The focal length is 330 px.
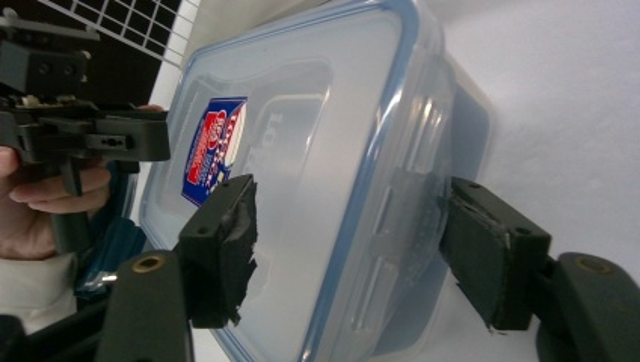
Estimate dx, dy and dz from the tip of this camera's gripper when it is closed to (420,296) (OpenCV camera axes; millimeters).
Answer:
(33, 42, 23)

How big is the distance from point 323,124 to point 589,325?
0.08 m

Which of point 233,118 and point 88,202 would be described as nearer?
point 233,118

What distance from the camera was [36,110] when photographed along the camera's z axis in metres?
0.21

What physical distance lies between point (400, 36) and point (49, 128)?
20.4 centimetres

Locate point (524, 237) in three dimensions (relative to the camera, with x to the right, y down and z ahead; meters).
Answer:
(0.040, 0.011, 0.063)

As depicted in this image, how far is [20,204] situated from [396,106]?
0.27 m

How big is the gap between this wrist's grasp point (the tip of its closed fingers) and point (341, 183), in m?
0.02

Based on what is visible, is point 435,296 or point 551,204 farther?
point 435,296

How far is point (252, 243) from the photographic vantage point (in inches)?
3.85

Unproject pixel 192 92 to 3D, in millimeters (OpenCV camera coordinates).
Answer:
(-76, -52, 195)

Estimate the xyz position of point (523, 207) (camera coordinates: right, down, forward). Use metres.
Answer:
(0.073, 0.010, 0.117)

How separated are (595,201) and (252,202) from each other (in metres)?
0.11

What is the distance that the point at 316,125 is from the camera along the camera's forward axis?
0.10m

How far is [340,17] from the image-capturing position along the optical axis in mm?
109

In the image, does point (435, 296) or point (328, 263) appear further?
point (435, 296)

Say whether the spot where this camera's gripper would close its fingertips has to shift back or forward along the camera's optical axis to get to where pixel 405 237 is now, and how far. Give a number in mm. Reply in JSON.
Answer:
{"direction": "back", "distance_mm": 23}

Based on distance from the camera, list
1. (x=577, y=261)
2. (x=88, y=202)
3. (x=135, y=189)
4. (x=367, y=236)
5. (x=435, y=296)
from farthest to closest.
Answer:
(x=135, y=189) → (x=88, y=202) → (x=435, y=296) → (x=367, y=236) → (x=577, y=261)

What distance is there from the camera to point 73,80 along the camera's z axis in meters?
0.24

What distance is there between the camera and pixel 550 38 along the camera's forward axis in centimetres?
12.5

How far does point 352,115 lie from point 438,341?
0.313 ft

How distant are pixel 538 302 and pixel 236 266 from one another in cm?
6.3

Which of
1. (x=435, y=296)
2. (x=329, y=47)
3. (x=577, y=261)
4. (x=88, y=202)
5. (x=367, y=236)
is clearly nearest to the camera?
(x=577, y=261)

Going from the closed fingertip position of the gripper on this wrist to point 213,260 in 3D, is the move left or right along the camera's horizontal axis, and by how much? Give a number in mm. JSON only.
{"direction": "left", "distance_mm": 30}

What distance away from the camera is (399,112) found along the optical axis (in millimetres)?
85

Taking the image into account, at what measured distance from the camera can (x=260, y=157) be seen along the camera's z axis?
0.12m

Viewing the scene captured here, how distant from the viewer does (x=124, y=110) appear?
0.819 ft
